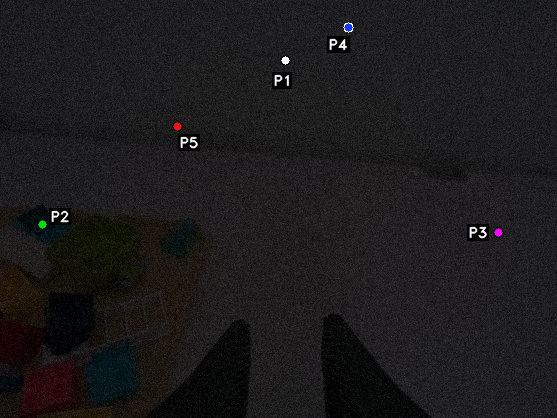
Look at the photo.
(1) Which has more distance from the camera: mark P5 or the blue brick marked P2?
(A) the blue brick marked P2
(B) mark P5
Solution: B
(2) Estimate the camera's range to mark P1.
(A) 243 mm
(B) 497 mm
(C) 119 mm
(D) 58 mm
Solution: B
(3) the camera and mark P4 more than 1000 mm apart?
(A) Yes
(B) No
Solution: B
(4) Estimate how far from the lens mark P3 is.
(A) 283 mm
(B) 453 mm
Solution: B
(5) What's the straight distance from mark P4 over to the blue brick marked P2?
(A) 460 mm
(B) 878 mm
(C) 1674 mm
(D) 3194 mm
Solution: A
